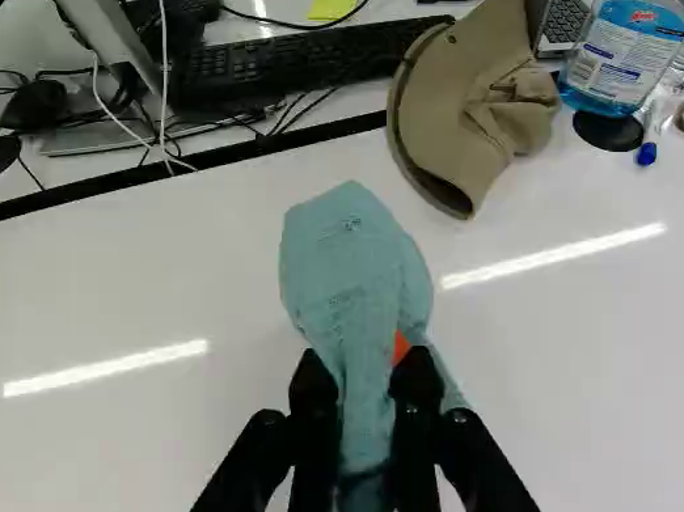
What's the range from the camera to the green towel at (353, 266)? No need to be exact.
13 centimetres
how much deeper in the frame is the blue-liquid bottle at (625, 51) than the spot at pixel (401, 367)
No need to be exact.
19 centimetres
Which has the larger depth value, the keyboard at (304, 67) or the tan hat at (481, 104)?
the keyboard
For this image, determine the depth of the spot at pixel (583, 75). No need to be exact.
37 centimetres
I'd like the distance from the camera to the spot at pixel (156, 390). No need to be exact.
28 centimetres
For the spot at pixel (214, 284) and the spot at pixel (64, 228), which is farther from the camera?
the spot at pixel (64, 228)
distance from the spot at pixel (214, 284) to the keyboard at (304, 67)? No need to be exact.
31 centimetres
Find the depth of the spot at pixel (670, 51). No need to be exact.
30 centimetres
